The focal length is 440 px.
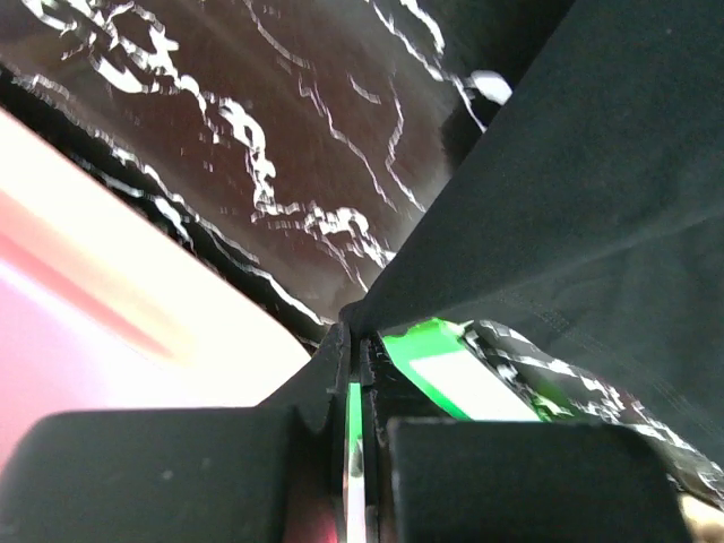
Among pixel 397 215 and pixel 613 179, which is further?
pixel 397 215

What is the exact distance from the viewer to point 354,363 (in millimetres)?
110

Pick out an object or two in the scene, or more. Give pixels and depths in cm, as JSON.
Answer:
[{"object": "white label", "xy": [453, 379], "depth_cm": 28.7}]

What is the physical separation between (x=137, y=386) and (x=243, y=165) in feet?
0.881

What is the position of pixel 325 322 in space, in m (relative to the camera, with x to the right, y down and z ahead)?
(-0.028, 0.034, 0.318)

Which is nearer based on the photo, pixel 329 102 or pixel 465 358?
pixel 329 102

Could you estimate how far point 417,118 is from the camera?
184 millimetres

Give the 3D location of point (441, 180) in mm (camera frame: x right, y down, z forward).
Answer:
(35, -43, 200)

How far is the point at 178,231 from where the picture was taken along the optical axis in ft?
1.007

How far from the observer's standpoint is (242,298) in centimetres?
30.6

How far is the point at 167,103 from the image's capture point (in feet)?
0.753

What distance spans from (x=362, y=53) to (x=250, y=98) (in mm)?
64

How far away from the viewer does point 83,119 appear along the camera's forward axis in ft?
0.864

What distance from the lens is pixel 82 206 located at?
0.284 metres

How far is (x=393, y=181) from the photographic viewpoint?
21.1cm

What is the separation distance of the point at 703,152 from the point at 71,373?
1.496ft

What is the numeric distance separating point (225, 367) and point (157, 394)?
104mm

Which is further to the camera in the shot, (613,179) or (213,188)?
(213,188)
